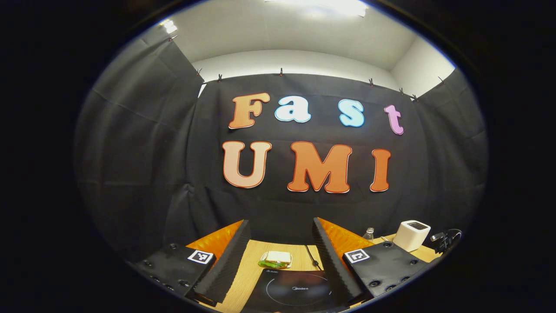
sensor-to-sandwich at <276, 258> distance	0.423m
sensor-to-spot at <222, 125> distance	0.845m
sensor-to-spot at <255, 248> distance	0.540m
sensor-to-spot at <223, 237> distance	0.097m
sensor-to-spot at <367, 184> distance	0.633m
